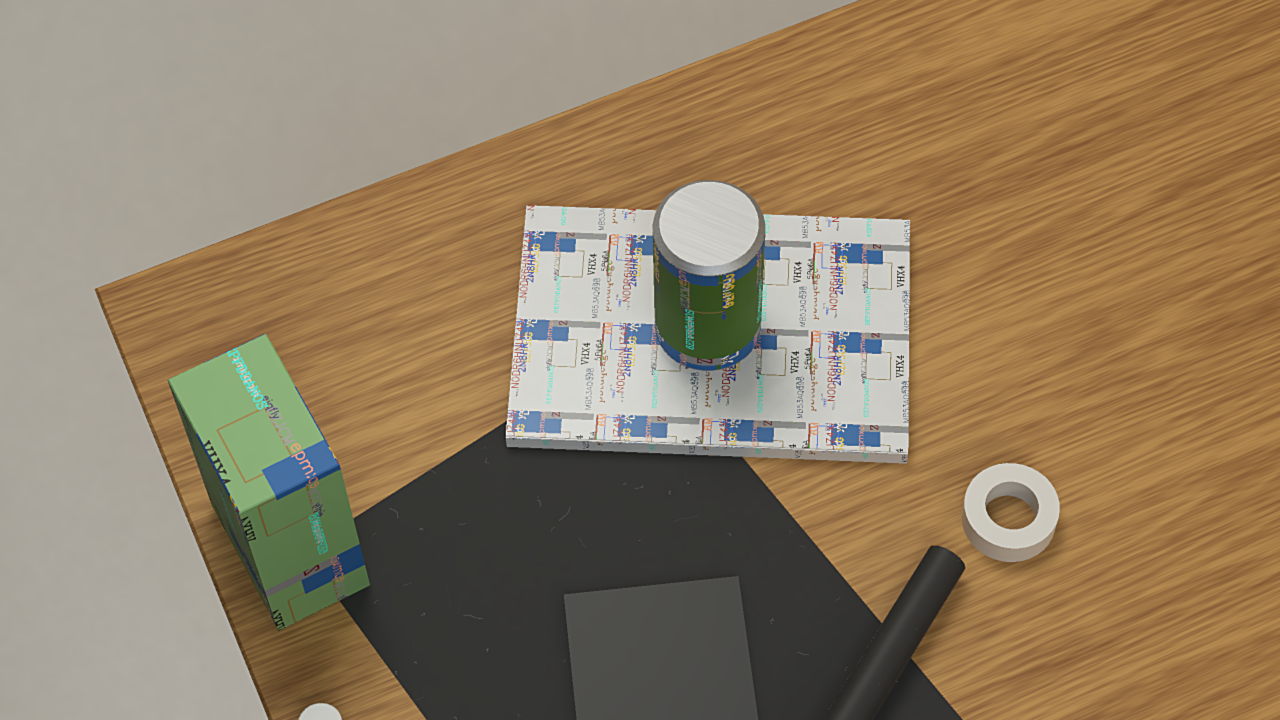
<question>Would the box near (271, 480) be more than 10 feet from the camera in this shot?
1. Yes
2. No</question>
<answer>2. No</answer>
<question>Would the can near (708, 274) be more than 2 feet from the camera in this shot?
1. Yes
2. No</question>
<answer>1. Yes</answer>
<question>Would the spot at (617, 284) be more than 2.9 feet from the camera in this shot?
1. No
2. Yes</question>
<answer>2. Yes</answer>
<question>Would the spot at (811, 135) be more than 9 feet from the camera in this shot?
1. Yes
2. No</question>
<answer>2. No</answer>
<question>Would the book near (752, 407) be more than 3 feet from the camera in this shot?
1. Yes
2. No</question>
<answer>1. Yes</answer>
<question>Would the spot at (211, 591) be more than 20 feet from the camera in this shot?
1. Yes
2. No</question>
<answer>2. No</answer>
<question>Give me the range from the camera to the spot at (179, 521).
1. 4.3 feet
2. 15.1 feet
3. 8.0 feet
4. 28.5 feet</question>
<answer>3. 8.0 feet</answer>
